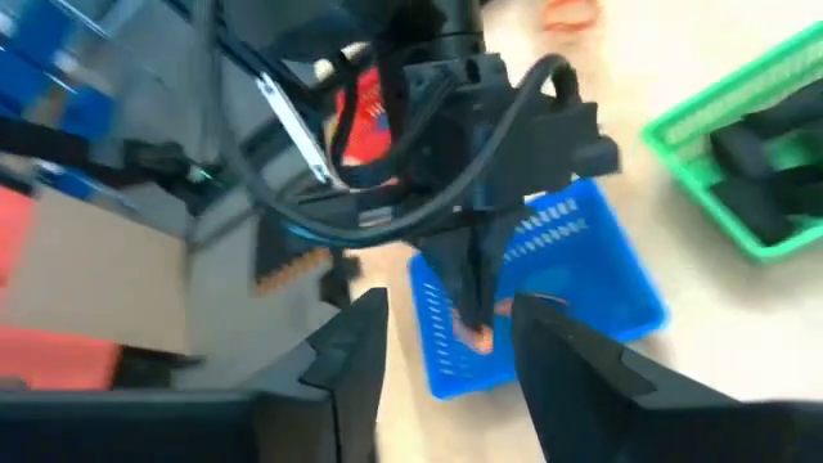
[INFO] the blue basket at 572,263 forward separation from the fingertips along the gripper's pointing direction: 199 mm
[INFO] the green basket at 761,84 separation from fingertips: 293 mm
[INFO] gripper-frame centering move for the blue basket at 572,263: 113 mm right, then 78 mm down
